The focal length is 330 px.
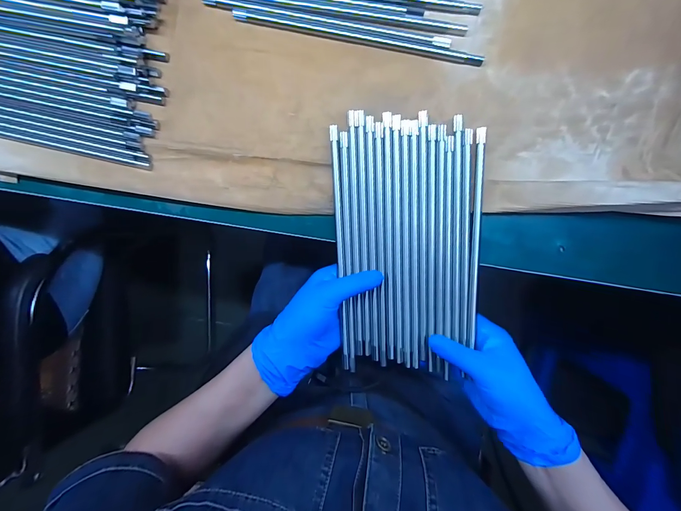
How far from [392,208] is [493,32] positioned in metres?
0.181

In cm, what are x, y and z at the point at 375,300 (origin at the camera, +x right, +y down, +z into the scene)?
(3.5, 4.5, 32.7)

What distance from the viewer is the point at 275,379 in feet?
0.988

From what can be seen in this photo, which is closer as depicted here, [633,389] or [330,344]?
[330,344]

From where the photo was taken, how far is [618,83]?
0.289m

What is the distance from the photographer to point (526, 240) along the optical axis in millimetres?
319

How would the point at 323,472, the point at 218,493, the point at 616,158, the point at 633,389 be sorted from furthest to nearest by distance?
1. the point at 633,389
2. the point at 616,158
3. the point at 323,472
4. the point at 218,493

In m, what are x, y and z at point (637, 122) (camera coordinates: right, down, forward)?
(0.263, -0.118, 0.292)

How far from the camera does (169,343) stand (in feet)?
3.430

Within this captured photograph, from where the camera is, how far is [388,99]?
30.8cm

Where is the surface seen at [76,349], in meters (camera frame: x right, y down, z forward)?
(-0.552, 0.197, 0.687)

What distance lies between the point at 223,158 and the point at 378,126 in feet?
0.501

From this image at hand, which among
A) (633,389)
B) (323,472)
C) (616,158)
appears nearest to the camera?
(323,472)

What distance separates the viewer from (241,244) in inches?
43.89

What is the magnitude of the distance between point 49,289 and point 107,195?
1.186ft

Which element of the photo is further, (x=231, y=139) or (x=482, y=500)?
(x=231, y=139)

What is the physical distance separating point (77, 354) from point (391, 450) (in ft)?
2.380

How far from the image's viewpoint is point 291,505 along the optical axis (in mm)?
222

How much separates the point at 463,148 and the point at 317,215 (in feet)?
0.490

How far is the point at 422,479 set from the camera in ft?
0.824

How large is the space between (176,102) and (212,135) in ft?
0.169

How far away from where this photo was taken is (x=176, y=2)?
1.041ft

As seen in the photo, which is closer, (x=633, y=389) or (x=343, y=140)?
(x=343, y=140)
